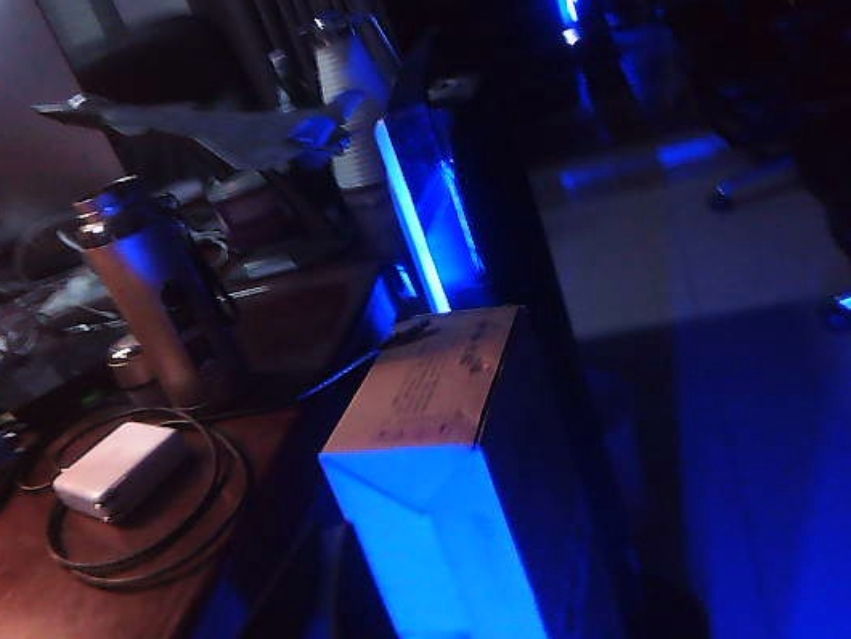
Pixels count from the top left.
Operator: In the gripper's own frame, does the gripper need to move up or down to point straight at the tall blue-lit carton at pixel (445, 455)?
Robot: down
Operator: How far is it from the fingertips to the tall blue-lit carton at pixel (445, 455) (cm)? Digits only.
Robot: 36.3
